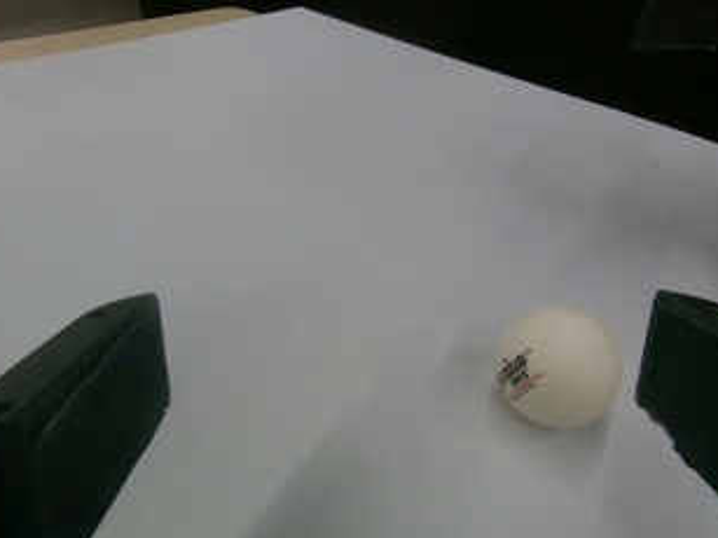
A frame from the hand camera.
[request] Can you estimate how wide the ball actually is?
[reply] approx. 38 millimetres
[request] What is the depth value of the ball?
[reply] approx. 154 millimetres
